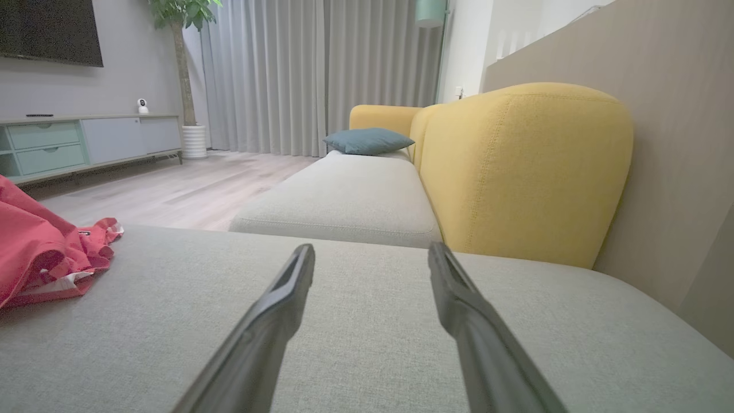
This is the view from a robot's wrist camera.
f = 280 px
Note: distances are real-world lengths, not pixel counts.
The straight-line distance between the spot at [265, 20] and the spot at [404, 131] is 234 cm.
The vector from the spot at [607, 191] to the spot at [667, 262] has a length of 16 cm.
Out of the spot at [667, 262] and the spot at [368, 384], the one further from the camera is the spot at [667, 262].
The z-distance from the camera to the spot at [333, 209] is 75 cm.
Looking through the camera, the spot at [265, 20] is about 338 cm away.
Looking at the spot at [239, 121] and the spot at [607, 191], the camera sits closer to the spot at [607, 191].
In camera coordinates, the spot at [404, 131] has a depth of 279 cm.
